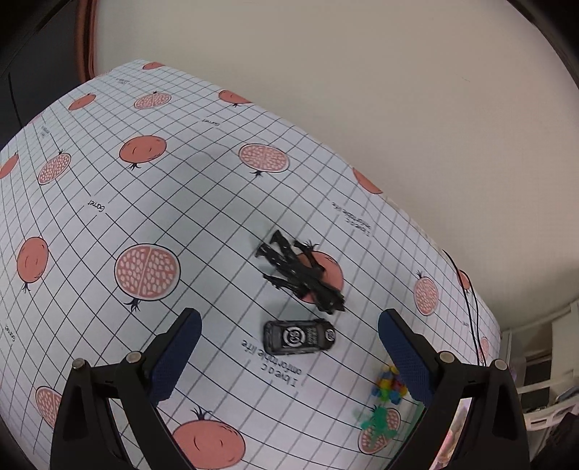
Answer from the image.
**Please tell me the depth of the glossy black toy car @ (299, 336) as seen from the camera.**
18.6 centimeters

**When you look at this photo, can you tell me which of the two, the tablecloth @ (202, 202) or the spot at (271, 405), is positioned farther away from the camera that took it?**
the tablecloth @ (202, 202)

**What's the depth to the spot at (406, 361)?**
7.6 centimeters

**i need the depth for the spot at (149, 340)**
16.4 centimeters

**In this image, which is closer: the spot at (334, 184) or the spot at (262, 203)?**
the spot at (262, 203)

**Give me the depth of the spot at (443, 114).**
23.6 centimeters

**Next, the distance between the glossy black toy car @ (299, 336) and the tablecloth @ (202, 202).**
18.0 centimeters

